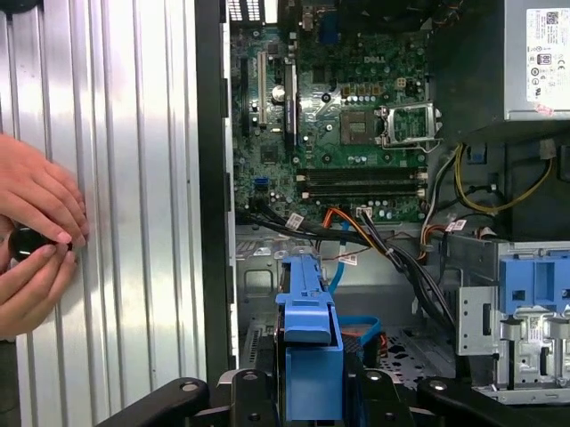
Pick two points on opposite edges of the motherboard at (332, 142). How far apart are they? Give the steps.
Actual size ≈ 20.8 cm
Opposite edges: (332, 34), (332, 205)
Size in the image = 205 - 34 = 171 px
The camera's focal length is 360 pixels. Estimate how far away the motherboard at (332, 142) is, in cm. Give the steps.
Depth = focal length * actual size / size in the image = 360 * 20.8 / 171 = 43.8 cm
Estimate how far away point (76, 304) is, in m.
0.461
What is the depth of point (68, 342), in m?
0.463
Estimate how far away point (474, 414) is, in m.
0.094
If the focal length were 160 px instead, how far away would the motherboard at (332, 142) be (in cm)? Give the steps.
Depth = focal length * actual size / size in the image = 160 * 20.8 / 171 = 19.5 cm
